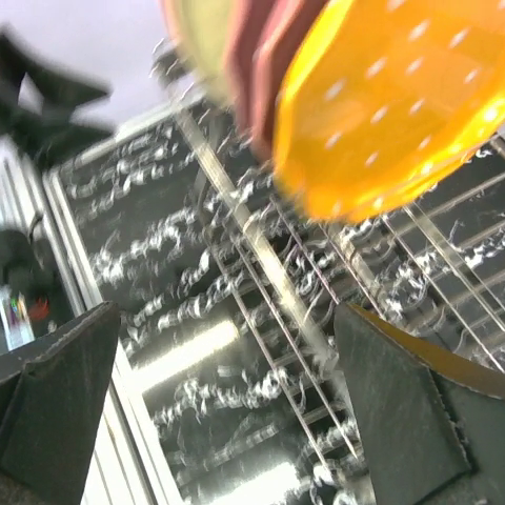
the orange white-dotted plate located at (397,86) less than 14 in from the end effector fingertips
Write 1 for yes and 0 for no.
1
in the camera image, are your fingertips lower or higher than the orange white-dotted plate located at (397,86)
lower
